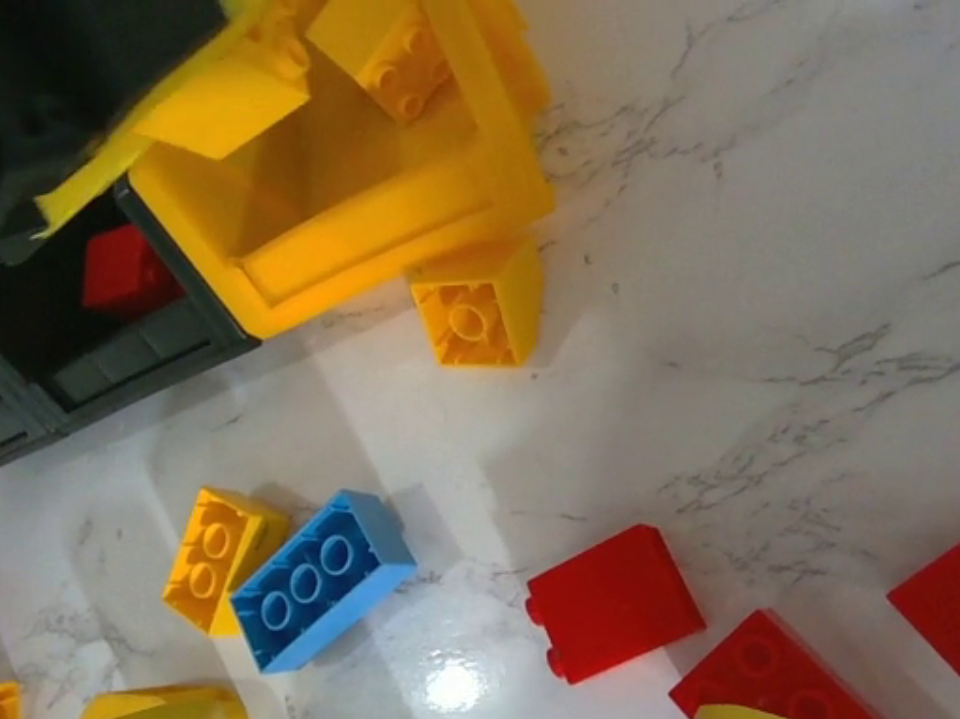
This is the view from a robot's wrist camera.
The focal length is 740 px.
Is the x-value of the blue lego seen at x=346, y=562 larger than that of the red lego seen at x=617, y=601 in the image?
No.
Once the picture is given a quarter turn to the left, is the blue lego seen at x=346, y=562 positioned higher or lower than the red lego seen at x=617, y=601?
Lower.
